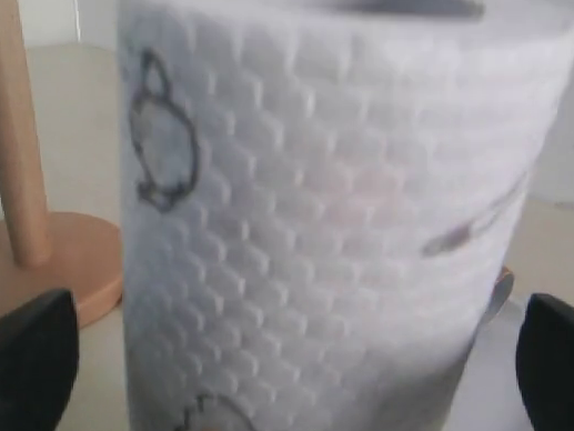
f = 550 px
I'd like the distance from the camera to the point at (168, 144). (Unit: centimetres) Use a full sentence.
From where the picture was taken, the point at (168, 144) is about 8.1 cm away.
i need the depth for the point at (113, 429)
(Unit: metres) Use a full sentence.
From where the picture was taken, the point at (113, 429) is about 0.296 m away.
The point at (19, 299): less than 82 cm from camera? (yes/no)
Yes.
